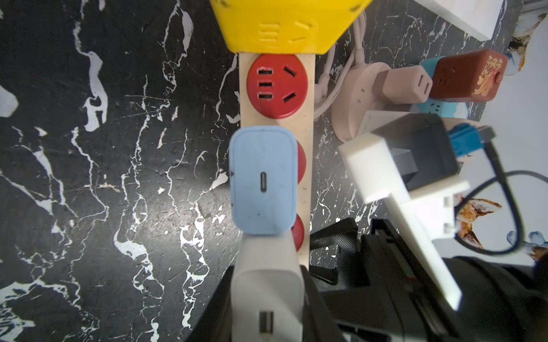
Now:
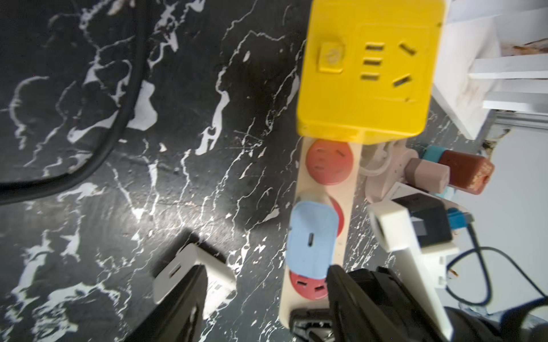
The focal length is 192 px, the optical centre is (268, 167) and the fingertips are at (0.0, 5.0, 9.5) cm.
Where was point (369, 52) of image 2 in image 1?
out of view
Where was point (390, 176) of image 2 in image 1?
[353, 107]
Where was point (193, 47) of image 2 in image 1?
[24, 7]
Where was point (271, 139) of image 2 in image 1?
[180, 96]
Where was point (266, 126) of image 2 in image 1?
[167, 81]
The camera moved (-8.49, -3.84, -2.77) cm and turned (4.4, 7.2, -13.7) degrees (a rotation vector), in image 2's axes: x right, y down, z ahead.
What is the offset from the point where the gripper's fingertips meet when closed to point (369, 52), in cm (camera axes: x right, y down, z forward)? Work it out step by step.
Match in image 1: out of view, so can't triangulate
Estimated depth ≈ 8.6 cm
Right of the camera ≈ 4.6 cm
Down from the camera ≈ -4.9 cm
From the fingertips = (right, down, depth) - fingertips = (4.6, -4.9, 8.6) - (0.0, 5.0, 9.5) = (4.6, -9.9, -0.9) cm
If I closed now, would that point be between the fingertips? no
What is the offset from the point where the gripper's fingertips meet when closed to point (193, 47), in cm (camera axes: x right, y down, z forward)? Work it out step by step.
Match in image 1: (24, 7)
Lens distortion: small
Corrected for the turn = (24, 7) rotated by (-4.4, -7.2, 13.7) degrees = (24, -53)
Disparity in x = 24 - 193 = -169 px
Pixels from centre = 24 - 268 = -244 px
Depth = (focal length * move right - pixels from centre * move ahead) / disparity = (192 * (-8.49) - (-244) * (-2.77)) / (-169) = (-1630.08 - 675.88) / (-169) = -2305.96 / (-169) = 13.6 cm
Right of the camera ≈ -5.3 cm
Down from the camera ≈ -8.0 cm
From the fingertips = (right, down, depth) - fingertips = (-5.3, -8.0, 13.6) - (0.0, 5.0, 9.5) = (-5.3, -13.0, 4.1) cm
If I closed now, would that point be between the fingertips? no
